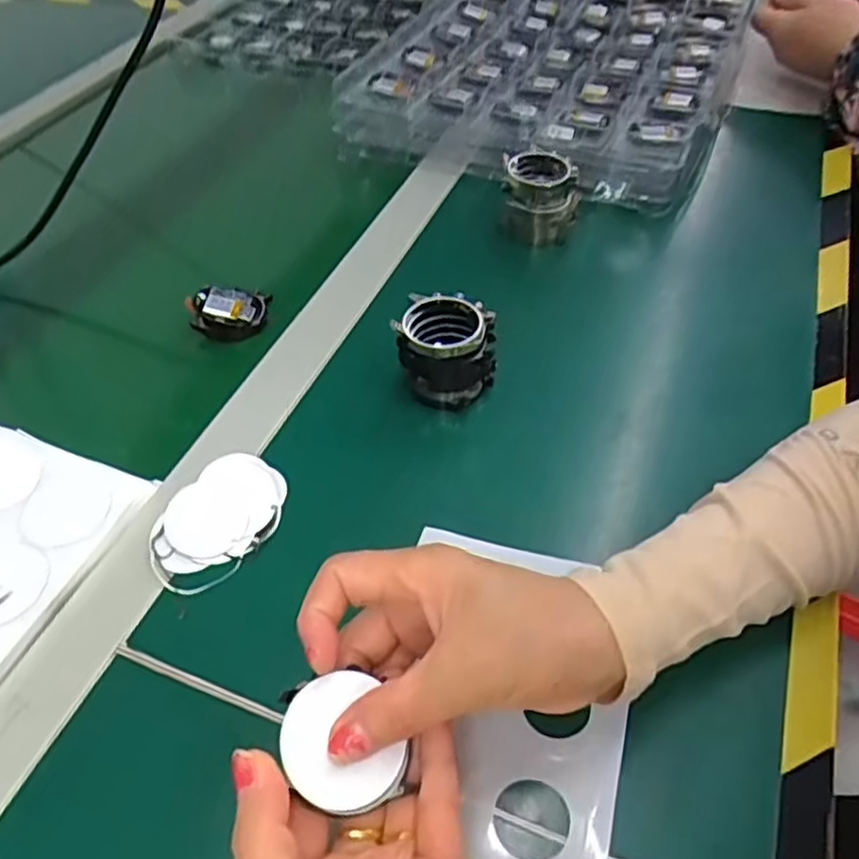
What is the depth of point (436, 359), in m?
0.378
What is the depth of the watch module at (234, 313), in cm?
47.5
